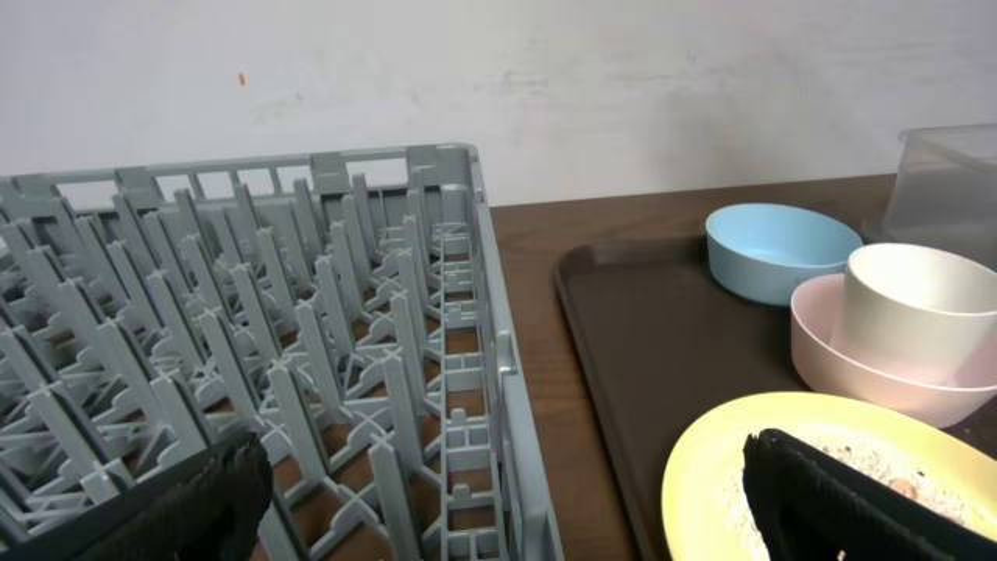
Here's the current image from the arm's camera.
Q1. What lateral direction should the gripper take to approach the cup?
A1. right

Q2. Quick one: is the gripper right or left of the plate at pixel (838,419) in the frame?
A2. left

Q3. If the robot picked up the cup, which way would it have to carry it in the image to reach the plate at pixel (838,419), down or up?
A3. down

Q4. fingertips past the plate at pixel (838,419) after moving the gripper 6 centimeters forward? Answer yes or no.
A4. No

